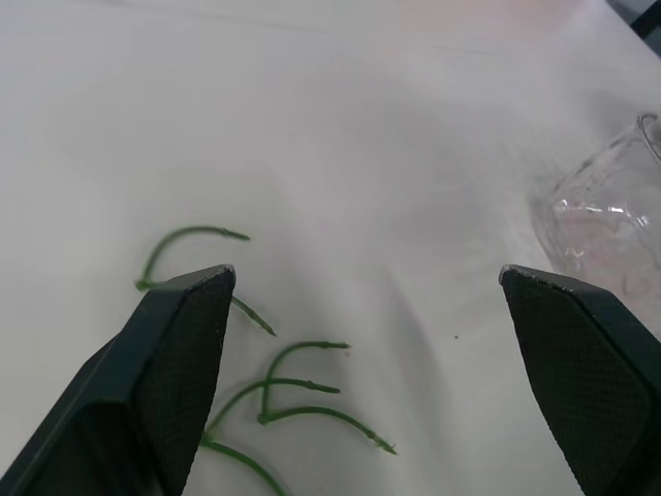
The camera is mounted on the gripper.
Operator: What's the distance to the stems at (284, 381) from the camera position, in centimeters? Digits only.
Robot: 13.6
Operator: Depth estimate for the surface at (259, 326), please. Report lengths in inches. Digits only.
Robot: 5.6
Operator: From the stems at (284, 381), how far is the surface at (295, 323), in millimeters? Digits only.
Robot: 21
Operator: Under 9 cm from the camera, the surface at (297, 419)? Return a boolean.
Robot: false
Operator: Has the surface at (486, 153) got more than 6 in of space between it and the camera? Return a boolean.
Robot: true
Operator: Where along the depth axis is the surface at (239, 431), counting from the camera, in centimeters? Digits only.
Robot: 12.2
